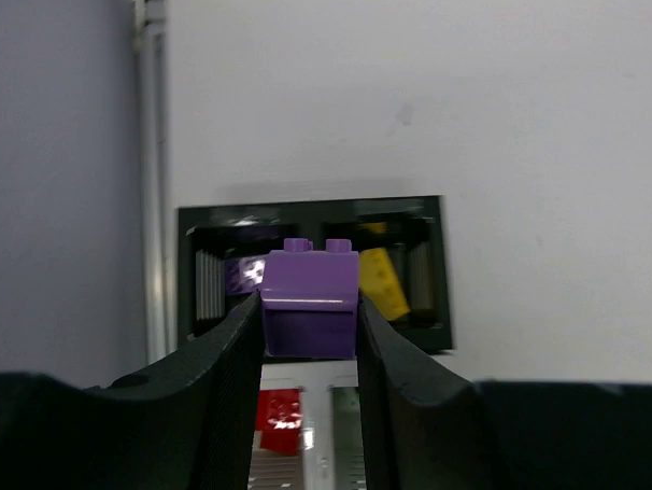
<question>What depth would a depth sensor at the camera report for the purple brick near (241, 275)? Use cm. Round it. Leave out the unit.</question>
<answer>37</answer>
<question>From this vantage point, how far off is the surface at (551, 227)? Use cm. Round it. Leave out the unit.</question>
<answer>42</answer>
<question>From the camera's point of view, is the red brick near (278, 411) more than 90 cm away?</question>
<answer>Nope.</answer>
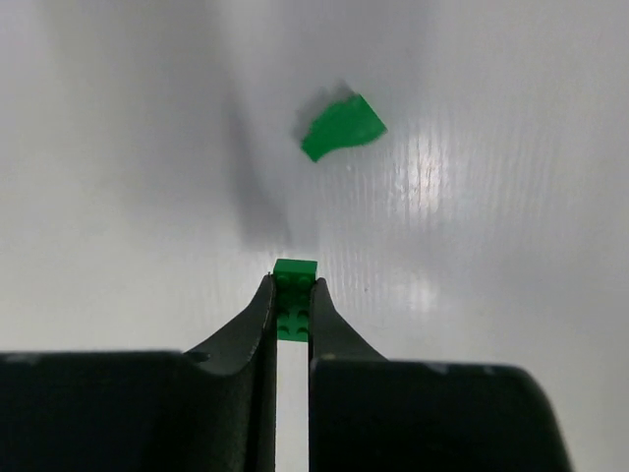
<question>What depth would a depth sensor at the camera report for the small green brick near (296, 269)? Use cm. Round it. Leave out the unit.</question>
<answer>14</answer>
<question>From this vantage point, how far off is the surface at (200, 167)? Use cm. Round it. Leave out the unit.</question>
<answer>18</answer>
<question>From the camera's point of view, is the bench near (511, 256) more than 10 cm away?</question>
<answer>Yep.</answer>
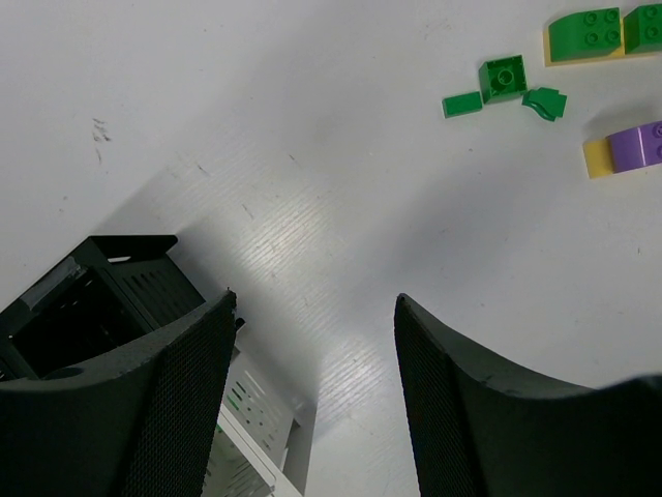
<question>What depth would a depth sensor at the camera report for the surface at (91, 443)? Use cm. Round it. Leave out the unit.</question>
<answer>6</answer>
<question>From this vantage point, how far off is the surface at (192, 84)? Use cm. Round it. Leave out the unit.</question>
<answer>38</answer>
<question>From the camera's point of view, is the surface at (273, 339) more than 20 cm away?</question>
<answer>Yep.</answer>
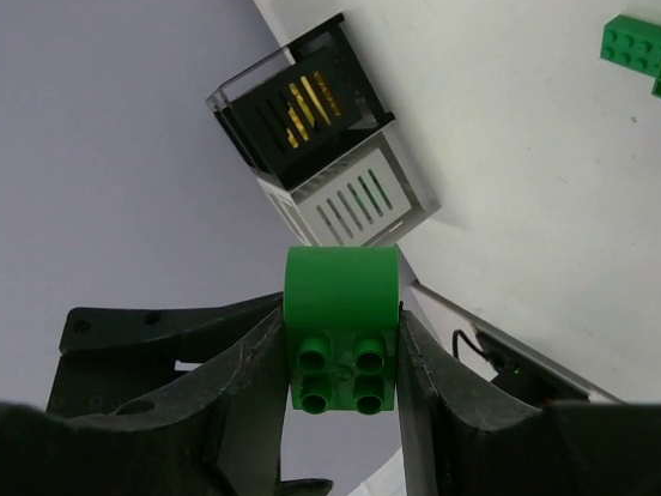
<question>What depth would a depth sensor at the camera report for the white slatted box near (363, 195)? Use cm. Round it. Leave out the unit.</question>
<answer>48</answer>
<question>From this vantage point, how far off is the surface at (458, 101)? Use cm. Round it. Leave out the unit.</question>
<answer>35</answer>
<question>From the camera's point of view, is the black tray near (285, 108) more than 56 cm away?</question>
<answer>Nope.</answer>
